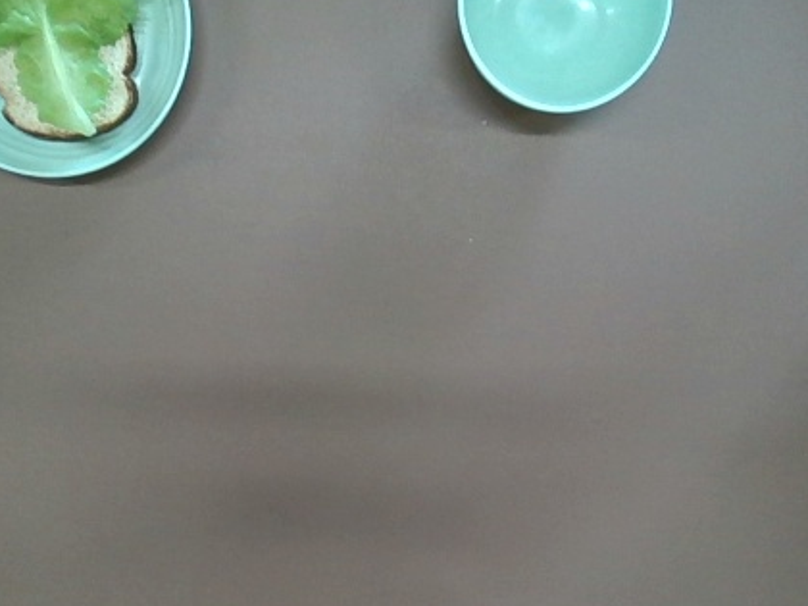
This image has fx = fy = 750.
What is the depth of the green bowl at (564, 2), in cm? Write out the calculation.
Physical size ≈ 13.3 cm
Edge pixels: (458, 15), (670, 15)
Size in pixels = 670 − 458 = 212 px
Depth = focal length × physical size ÷ size in pixels = 750 × 13.3 ÷ 212 = 47.1 cm
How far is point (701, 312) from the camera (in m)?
0.55
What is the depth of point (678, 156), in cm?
53.1
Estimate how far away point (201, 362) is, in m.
0.56
